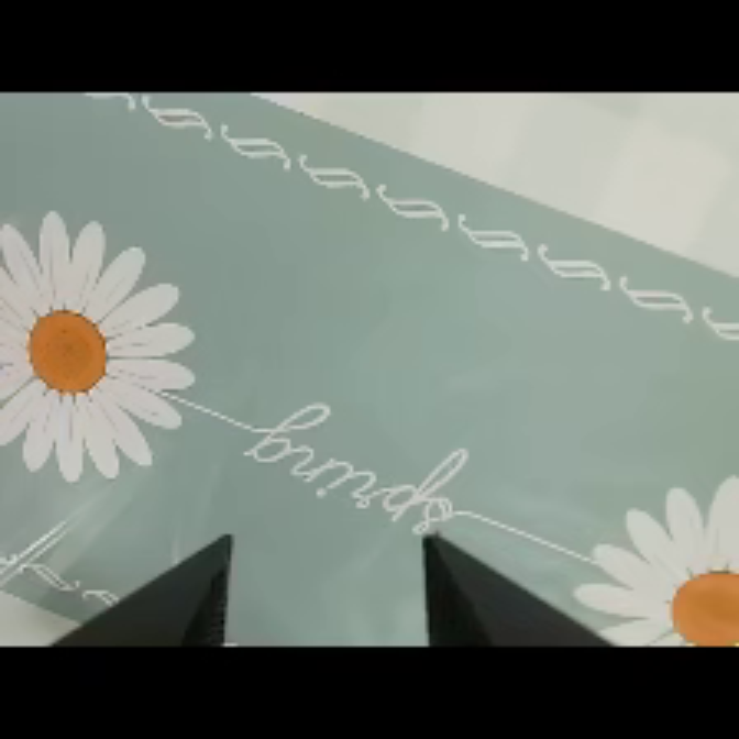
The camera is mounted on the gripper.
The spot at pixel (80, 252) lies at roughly 33.9 cm from the camera.
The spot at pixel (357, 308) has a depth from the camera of 32.7 cm.
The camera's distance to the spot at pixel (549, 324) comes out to 31.7 cm.
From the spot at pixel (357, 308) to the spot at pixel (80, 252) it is 12.7 cm.
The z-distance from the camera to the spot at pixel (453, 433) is 33.5 cm.
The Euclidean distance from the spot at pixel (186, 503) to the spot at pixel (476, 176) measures 19.6 cm.
